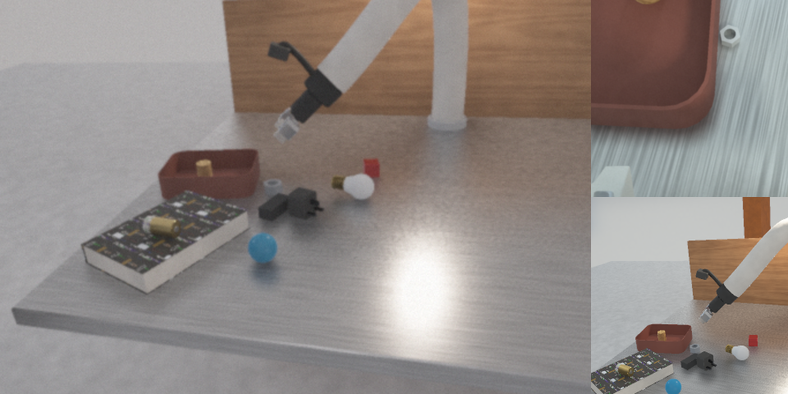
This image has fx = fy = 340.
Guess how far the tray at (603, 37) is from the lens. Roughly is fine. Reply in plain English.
25cm or so.
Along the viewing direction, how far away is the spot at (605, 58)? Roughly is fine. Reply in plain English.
Depth: 24cm.
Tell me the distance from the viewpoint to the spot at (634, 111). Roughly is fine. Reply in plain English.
Its depth is about 19cm.
